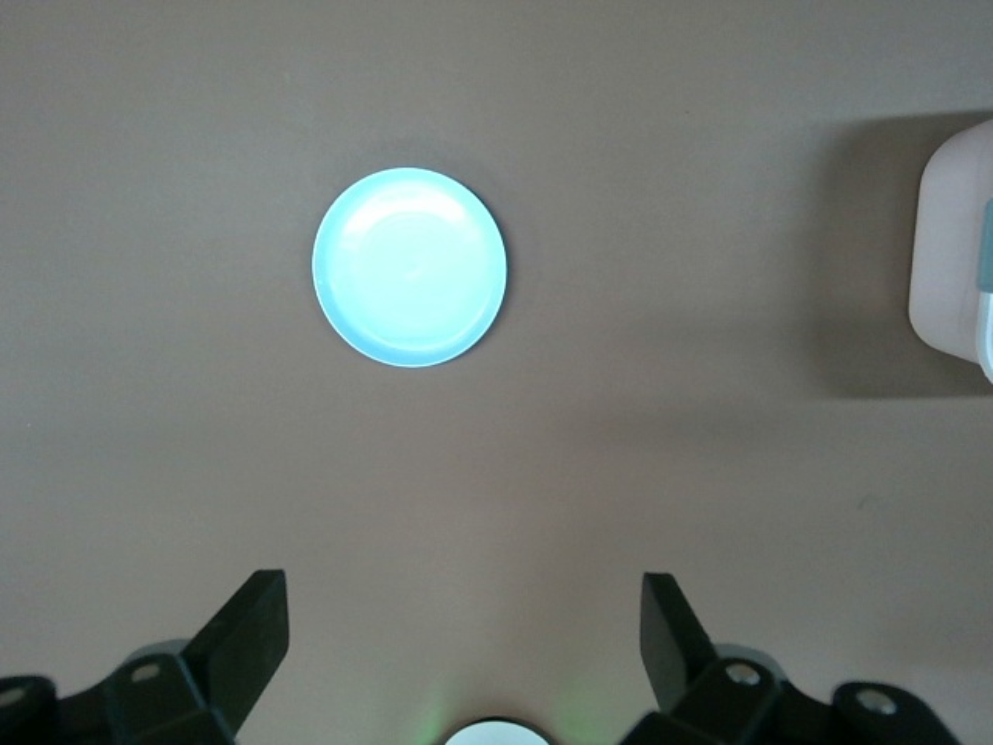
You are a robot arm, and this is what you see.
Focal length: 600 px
Width-wise, the light blue plate seen at (408, 244) comes in at 186 mm.
